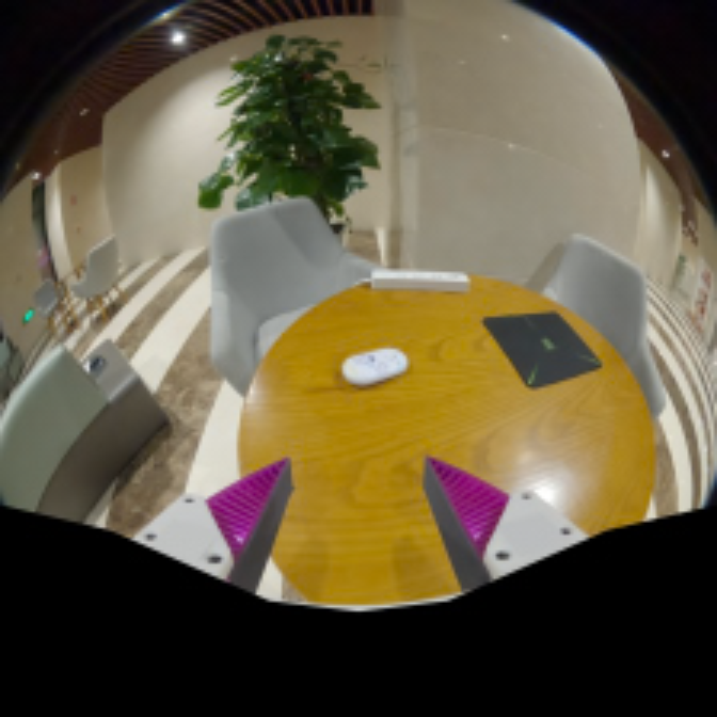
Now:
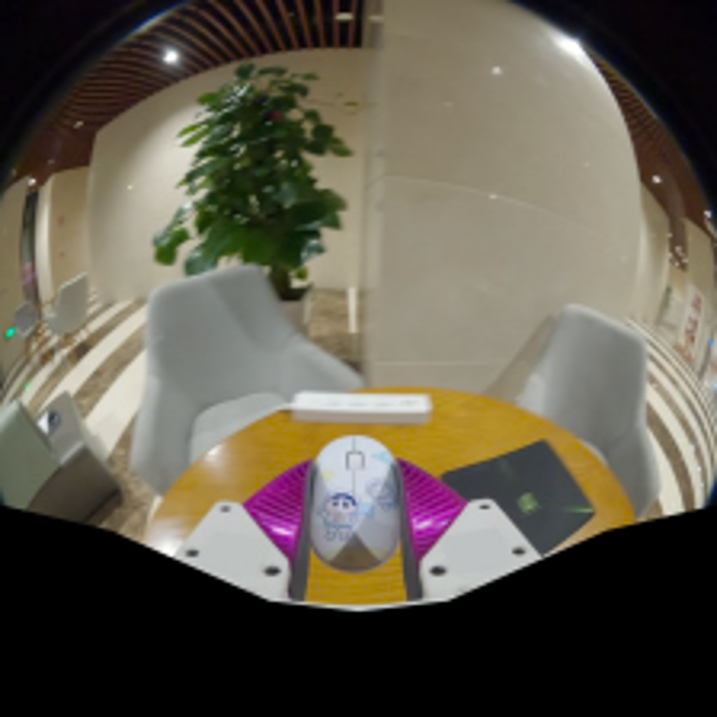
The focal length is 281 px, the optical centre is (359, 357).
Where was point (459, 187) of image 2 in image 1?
[478, 135]
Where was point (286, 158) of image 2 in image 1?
[323, 111]
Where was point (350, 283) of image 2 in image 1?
[379, 223]
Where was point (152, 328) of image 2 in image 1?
[216, 252]
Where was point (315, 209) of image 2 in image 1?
[353, 152]
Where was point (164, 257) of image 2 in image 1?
[208, 202]
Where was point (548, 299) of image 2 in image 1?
[558, 228]
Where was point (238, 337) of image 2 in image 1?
[295, 257]
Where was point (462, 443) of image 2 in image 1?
[495, 305]
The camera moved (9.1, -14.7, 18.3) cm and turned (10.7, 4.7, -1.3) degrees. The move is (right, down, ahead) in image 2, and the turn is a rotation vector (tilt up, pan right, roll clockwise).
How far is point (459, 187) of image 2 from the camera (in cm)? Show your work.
Match in image 1: (478, 135)
Lens distortion: too large to triangulate
Depth by eye ≈ 67.9 cm
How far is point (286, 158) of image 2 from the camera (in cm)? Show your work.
Match in image 1: (323, 111)
Lens distortion: too large to triangulate
Depth by eye ≈ 100.2 cm
